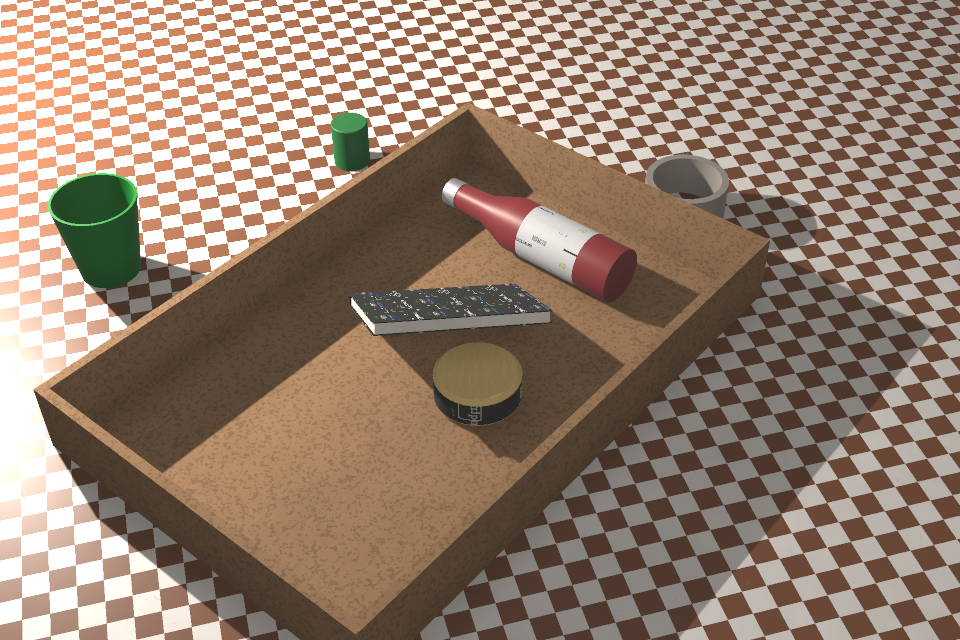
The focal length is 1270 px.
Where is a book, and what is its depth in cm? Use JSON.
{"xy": [447, 309], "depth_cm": 121.5}
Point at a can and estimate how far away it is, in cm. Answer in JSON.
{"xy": [477, 383], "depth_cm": 118.4}
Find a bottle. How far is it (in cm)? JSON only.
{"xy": [549, 240], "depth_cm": 131.3}
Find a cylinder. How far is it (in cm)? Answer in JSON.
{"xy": [350, 141], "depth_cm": 146.8}
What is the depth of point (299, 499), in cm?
112.9
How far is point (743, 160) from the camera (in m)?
1.507
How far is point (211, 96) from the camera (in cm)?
161.9
